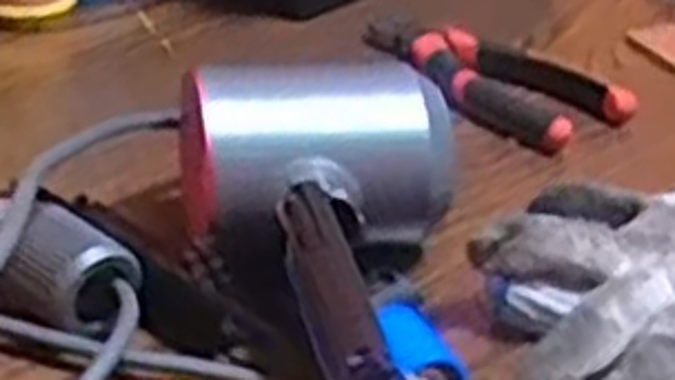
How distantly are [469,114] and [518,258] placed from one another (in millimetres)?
181

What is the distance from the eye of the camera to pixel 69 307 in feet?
1.71

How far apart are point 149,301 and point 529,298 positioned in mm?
142

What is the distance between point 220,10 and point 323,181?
319 millimetres

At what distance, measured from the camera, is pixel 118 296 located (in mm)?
539

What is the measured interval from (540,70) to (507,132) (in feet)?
0.22

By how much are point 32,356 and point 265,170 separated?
110 millimetres

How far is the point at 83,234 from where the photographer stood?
0.54 metres

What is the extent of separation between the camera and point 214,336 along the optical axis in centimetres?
53.2

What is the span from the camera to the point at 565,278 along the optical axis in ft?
1.79

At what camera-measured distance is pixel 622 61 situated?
0.81 metres

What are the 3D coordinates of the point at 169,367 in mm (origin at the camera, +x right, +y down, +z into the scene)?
(-59, 63, 516)

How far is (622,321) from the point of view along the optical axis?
1.698ft

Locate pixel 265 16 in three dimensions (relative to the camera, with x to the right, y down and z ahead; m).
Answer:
(-0.041, -0.099, 0.841)

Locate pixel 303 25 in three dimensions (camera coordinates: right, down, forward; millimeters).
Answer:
(-19, -95, 844)

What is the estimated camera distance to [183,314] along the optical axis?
53.4 centimetres

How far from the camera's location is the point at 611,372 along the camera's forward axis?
0.50 meters

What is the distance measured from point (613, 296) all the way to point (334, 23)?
0.36m
